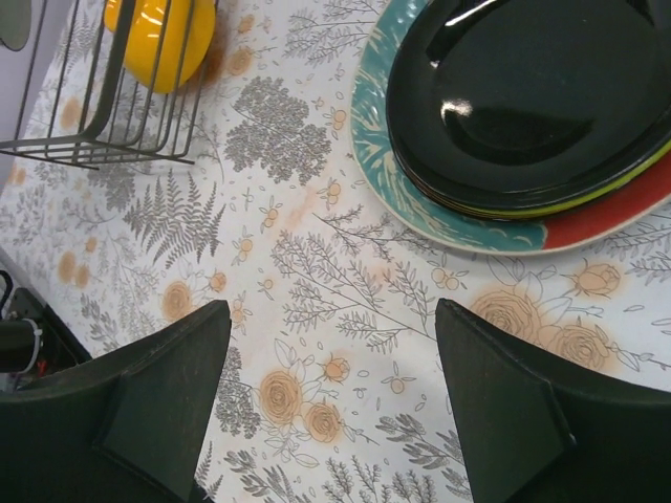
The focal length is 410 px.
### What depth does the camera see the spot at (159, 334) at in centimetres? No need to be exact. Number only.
11

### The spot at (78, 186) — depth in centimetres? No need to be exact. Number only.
52

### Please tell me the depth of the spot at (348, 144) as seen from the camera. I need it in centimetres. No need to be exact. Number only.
31

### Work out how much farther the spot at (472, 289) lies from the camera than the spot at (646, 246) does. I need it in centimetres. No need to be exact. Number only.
4

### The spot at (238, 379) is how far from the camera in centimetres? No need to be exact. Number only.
34

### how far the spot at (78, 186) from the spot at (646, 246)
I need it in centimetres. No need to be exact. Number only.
58

